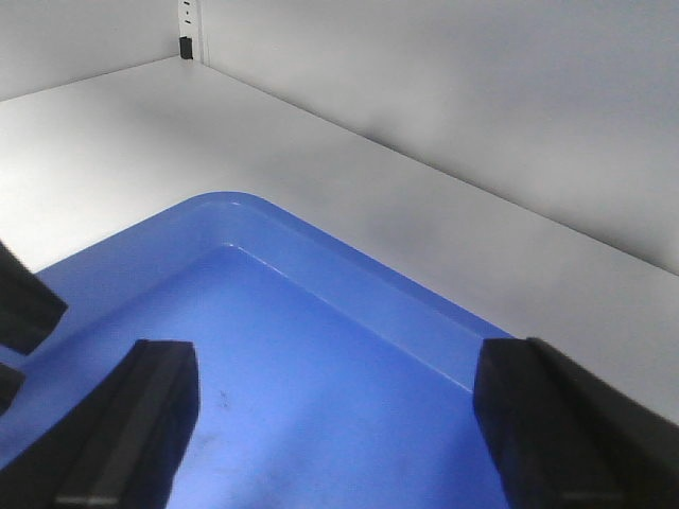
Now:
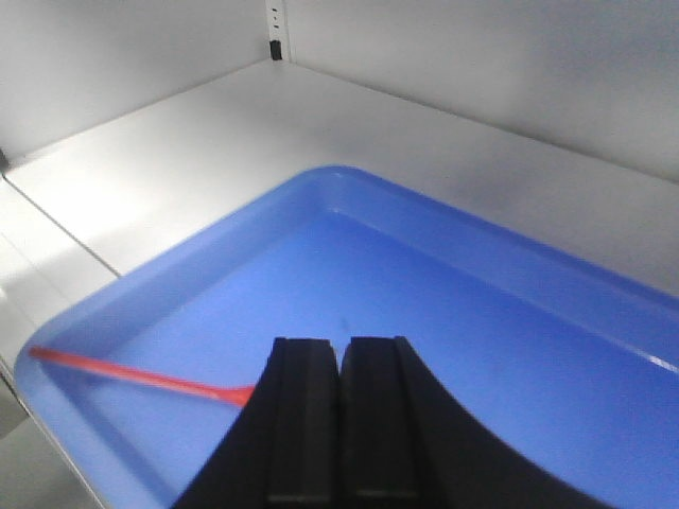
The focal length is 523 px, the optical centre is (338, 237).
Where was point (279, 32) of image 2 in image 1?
[191, 28]
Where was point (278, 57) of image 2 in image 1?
[188, 56]
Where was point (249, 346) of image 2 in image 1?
hidden
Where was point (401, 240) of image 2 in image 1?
[307, 288]
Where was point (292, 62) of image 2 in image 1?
[204, 63]
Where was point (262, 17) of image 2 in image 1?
[172, 10]
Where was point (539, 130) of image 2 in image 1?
[461, 171]
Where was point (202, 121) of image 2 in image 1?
[87, 120]
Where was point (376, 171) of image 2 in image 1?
[286, 200]
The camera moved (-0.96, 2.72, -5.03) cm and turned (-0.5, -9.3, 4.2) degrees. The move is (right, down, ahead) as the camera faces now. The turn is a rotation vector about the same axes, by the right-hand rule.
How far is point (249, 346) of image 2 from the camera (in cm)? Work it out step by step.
Same point in image 1: hidden, so can't triangulate
Depth by eye ≈ 30.6 cm
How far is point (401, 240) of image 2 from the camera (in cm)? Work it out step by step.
Same point in image 1: (307, 288)
Lens distortion: small
Corrected for the turn = (307, 288) rotated by (0.5, 9.3, -4.2) degrees = (396, 283)
Parallax in y = 283 - 240 = 43 px
Pixels from centre = 283 - 237 = 46 px
Depth = (focal length · move down - pixels from centre · move ahead) / parallax = (523 · 2.72 - 46 · (-5.03)) / 43 = (1422.56 - (-231.38)) / 43 = 1653.94 / 43 = 38.5 cm
